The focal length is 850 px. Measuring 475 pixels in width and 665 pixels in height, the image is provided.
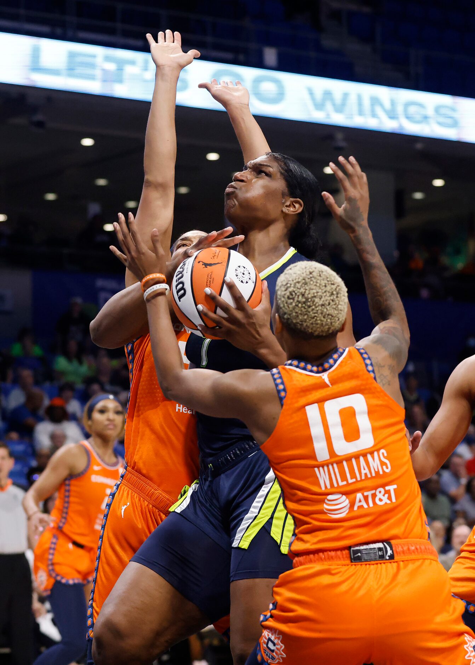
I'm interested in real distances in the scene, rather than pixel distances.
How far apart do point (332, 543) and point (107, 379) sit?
11.2 metres

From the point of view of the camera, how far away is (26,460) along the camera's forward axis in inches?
429

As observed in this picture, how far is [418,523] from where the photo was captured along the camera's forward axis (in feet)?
8.22

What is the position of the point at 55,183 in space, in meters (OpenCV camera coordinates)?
(-3.97, -3.25, 18.67)

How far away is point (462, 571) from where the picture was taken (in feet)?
10.5

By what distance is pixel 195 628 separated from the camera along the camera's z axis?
3113 millimetres

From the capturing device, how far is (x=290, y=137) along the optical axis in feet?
47.1

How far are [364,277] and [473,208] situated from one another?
1887 cm

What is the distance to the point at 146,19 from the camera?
47.8 ft

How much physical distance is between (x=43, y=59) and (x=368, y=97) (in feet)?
16.9

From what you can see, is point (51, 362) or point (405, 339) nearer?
point (405, 339)

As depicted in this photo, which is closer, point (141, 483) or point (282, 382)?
point (282, 382)

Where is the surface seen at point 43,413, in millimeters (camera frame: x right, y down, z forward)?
(-2711, 1136, 11945)

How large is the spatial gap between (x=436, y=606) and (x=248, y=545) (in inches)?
28.6

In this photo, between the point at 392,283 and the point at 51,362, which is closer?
the point at 392,283

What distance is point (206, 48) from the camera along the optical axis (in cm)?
1345

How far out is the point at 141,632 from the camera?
2.94 m

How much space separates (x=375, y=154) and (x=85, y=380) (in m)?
7.02

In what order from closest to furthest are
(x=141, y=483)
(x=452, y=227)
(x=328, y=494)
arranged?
(x=328, y=494) < (x=141, y=483) < (x=452, y=227)

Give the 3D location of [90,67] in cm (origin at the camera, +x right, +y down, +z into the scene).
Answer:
(-197, -354, 1144)

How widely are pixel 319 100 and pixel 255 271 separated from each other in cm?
1052

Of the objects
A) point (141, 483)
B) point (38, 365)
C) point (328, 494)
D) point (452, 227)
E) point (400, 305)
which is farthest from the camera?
point (452, 227)

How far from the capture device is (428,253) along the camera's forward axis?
19.9 metres
